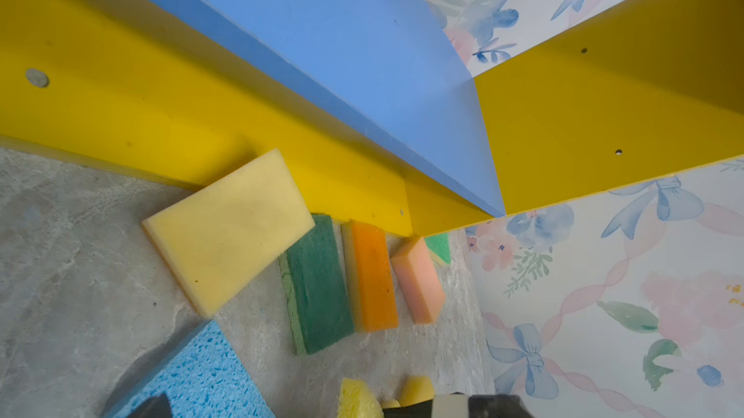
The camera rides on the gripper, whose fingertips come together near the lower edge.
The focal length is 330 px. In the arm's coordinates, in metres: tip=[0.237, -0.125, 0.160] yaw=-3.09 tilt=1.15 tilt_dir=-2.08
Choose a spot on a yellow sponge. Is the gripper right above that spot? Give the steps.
Yellow sponge: at (226, 231)
Where the gripper would land: (115, 401)
Gap right in the picture ~ 0.039 m
Gap up in the picture ~ 0.100 m
Picture right, in the arm's axes = (cos(yaw), sin(yaw)) = (cos(-3.09), sin(-3.09)) = (-0.999, -0.052)
Picture up, in the arm's axes = (-sin(yaw), cos(yaw)) = (0.052, -0.999)
Move = gap right * picture right + gap up * picture up = 0.039 * (-0.999, -0.052) + 0.100 * (0.052, -0.999) = (-0.034, -0.102) m
Target = tip + move = (0.237, -0.125) + (-0.034, -0.102) = (0.203, -0.227) m
Length of the move = sqrt((-0.034)**2 + (-0.102)**2) = 0.108 m
Lined up (within 0.02 m)? 0.108 >= 0.02, so no
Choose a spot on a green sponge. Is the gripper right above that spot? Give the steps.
Green sponge: at (312, 272)
Where the gripper would land: (115, 401)
Gap right in the picture ~ 0.138 m
Gap up in the picture ~ 0.096 m
Picture right, in the arm's axes = (cos(yaw), sin(yaw)) = (cos(-3.09), sin(-3.09)) = (-0.999, -0.052)
Picture up, in the arm's axes = (-sin(yaw), cos(yaw)) = (0.052, -0.999)
Move = gap right * picture right + gap up * picture up = 0.138 * (-0.999, -0.052) + 0.096 * (0.052, -0.999) = (-0.133, -0.103) m
Target = tip + move = (0.237, -0.125) + (-0.133, -0.103) = (0.104, -0.228) m
Length of the move = sqrt((-0.133)**2 + (-0.103)**2) = 0.168 m
Lined up (within 0.02 m)? 0.168 >= 0.02, so no
